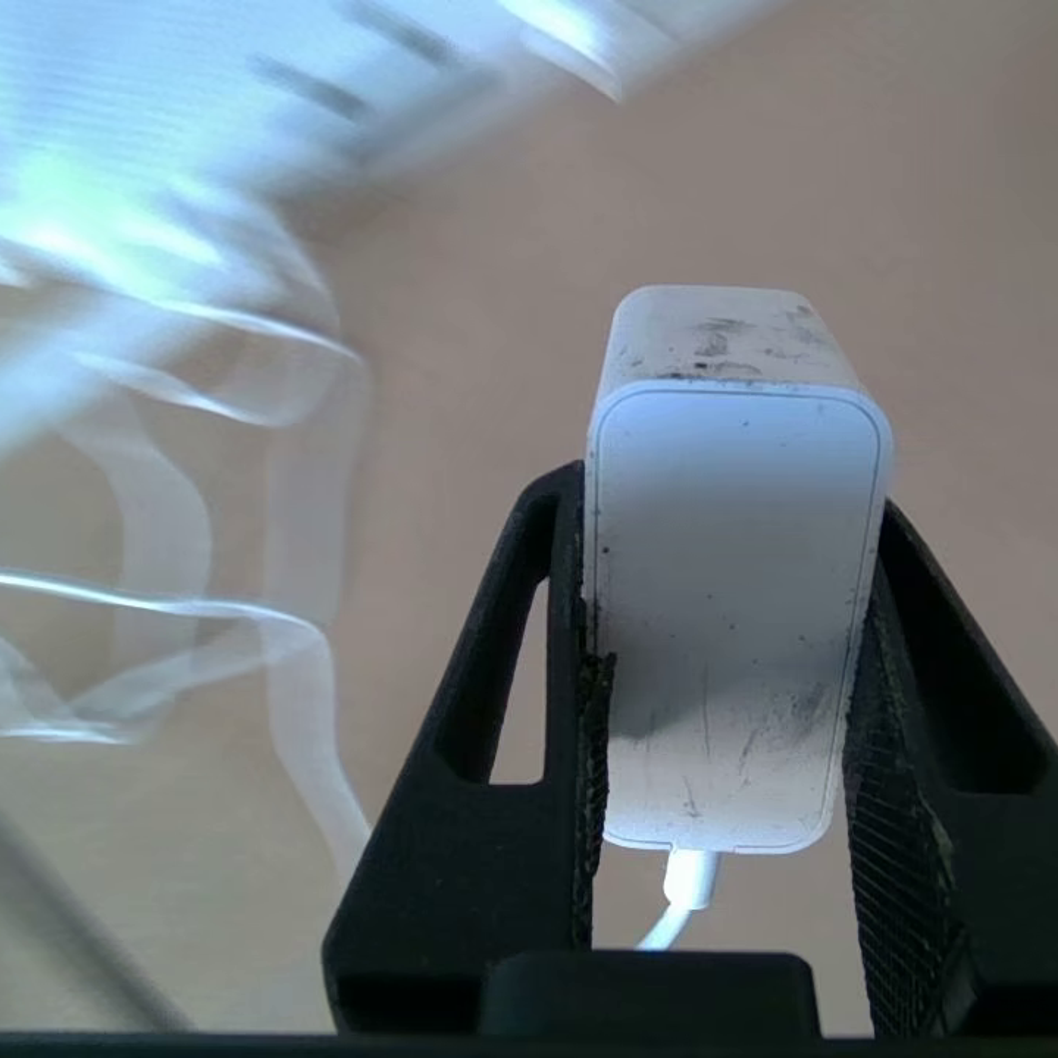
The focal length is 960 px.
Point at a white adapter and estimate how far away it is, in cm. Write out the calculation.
Position in the image: (731, 587)
Edge pixels: (585, 577), (861, 621)
Apparent span = √((861 - 585)² + (621 - 577)²) = 279 px
Real span ≈ 2.9 cm
Distance from the camera = focal length × real span / apparent span = 960 × 2.9 / 279 = 10.0 cm
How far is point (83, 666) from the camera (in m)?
0.28
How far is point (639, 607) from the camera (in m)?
0.10
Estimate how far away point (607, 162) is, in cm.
31.8
